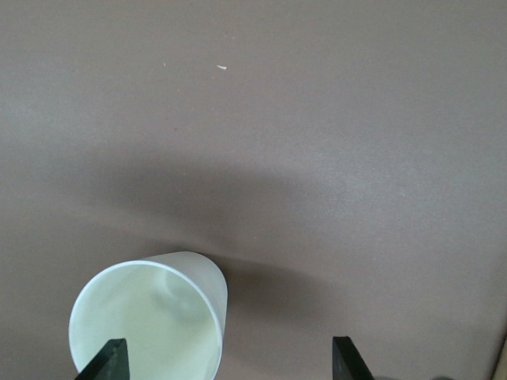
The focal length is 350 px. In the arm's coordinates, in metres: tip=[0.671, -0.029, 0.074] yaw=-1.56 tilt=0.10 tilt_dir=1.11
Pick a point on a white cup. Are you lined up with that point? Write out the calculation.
White cup: at (162, 303)
Spot straight below the gripper: (245, 296)
Gap right in the image ≈ -0.058 m
Gap up in the image ≈ -0.006 m
Image right, in the arm's axes = (cos(yaw), sin(yaw)) = (cos(-1.56), sin(-1.56)) = (0.011, -1.000)
Image up, in the arm's axes = (-sin(yaw), cos(yaw)) = (1.000, 0.011)
Move = gap right * image right + gap up * image up = -0.058 * (0.011, -1.000) + (-0.006) * (1.000, 0.011) = (-0.007, 0.058) m
New position = tip + move = (0.671, -0.029) + (-0.007, 0.058) = (0.664, 0.029) m
Length of the move = sqrt((-0.007)^2 + 0.058^2) = 0.058 m
Lined up (within 0.02 m)? 0.058 >= 0.02, so no
